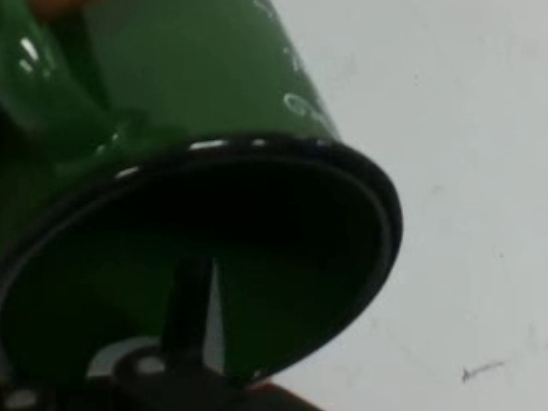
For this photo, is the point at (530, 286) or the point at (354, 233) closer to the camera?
The point at (354, 233)
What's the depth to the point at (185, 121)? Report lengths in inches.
Roughly 7.0 in
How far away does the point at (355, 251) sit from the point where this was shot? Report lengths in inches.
Roughly 8.9 in
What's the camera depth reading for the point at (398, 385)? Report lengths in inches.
Roughly 17.4 in
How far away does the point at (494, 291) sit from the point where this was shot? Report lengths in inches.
Roughly 18.6 in
